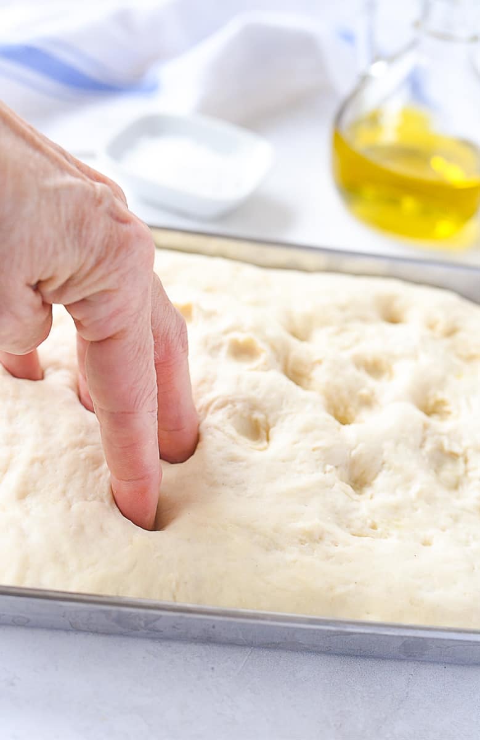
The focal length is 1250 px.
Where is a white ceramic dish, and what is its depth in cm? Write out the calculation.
Pixel: (190, 163)
Endpoints: (104, 152), (267, 171)
Span in pixels = √((267 − 104)² + (171 − 152)²) = 164 px
Real span ≈ 9.5 cm
Distance from the camera = focal length × real span ÷ span in pixels = 1250 × 9.5 ÷ 164 = 72.4 cm
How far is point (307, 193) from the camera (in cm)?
75.1
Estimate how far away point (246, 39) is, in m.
0.803
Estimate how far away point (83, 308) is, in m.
0.402
